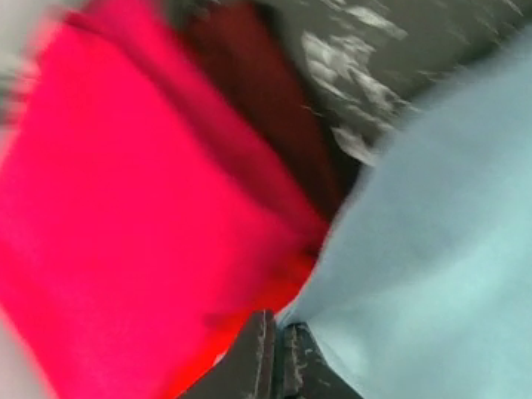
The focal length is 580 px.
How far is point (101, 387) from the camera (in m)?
0.341
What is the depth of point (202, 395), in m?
0.090
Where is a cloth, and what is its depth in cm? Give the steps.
Location: (131, 218)
Edge pixels: (28, 97), (212, 339)
Size in the image = sqrt((212 - 28)^2 + (339 - 97)^2) = 304 px
Real size: about 16.8 cm
Depth = focal length * real size / size in the image = 580 * 16.8 / 304 = 32.1 cm
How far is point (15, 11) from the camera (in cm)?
38.8
